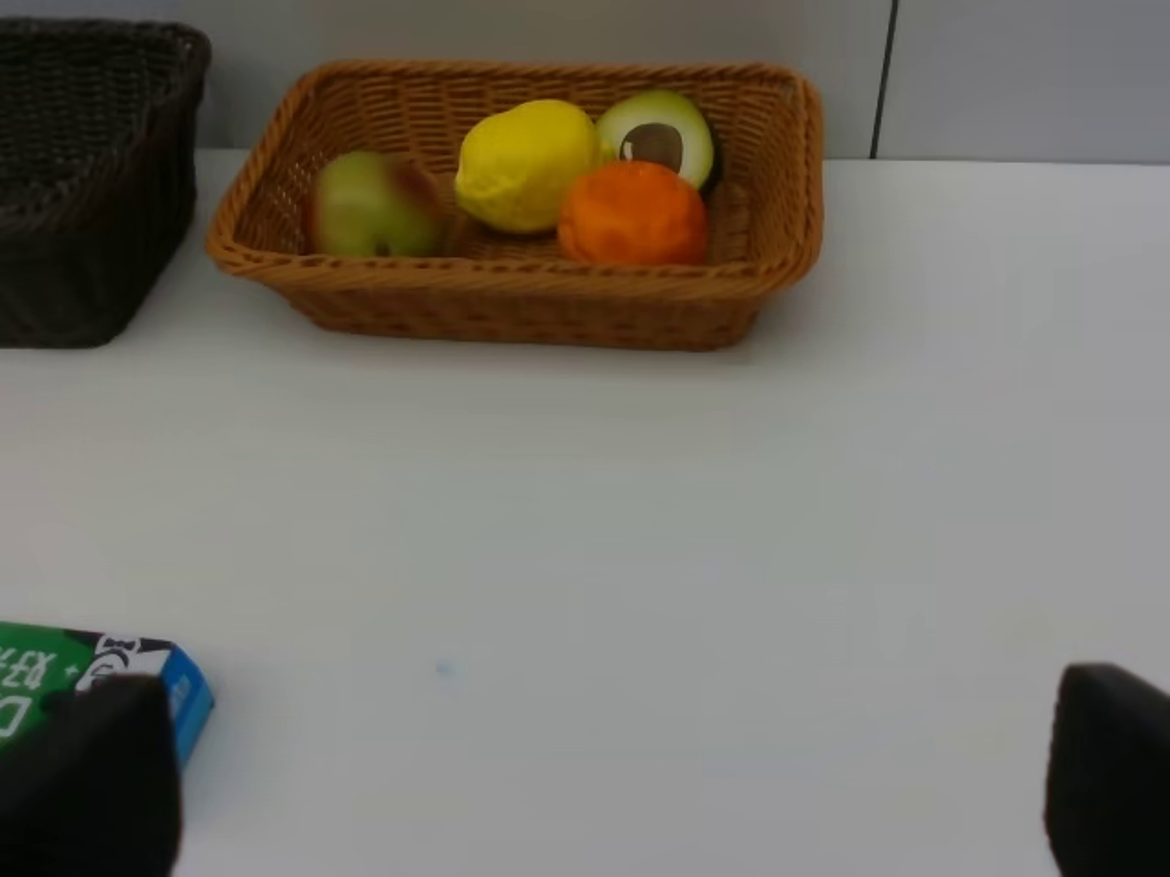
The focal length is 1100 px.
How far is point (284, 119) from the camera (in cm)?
60.1
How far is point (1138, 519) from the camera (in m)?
0.464
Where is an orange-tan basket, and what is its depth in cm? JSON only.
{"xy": [520, 304], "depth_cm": 52.6}
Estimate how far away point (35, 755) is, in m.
0.094
